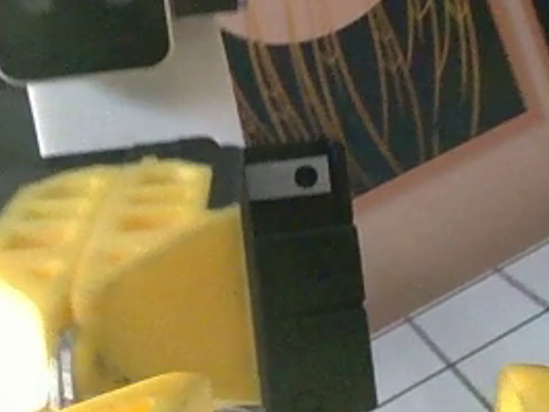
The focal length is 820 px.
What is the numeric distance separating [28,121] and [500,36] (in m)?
0.643

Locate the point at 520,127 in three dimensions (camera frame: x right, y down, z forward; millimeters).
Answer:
(259, -82, 844)

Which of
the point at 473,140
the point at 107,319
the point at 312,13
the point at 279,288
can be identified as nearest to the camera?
the point at 107,319

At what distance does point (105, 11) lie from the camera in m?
0.188

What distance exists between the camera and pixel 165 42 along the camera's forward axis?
0.633 feet

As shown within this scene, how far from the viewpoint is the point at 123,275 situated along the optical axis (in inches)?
4.97

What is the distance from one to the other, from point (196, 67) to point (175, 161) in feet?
0.119

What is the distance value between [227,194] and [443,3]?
695 millimetres

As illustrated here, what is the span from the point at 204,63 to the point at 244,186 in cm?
5.7

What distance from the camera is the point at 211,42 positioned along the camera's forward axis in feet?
0.671

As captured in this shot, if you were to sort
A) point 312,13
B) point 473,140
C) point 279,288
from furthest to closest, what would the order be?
1. point 473,140
2. point 312,13
3. point 279,288

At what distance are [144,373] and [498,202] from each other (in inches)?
30.49

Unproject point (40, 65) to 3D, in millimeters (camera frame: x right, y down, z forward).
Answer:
(-54, -33, 191)

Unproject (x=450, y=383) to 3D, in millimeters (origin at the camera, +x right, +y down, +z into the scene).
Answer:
(144, 144, 682)

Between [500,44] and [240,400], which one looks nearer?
[240,400]

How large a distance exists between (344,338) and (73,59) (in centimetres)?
9.1

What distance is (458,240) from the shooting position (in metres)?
0.857

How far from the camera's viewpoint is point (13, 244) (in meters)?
0.147

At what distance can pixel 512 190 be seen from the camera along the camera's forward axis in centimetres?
85.8

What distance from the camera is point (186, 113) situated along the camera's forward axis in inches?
8.15

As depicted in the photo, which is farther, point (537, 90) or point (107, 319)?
point (537, 90)

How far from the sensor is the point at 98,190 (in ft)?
0.537

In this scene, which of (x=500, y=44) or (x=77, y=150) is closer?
(x=77, y=150)
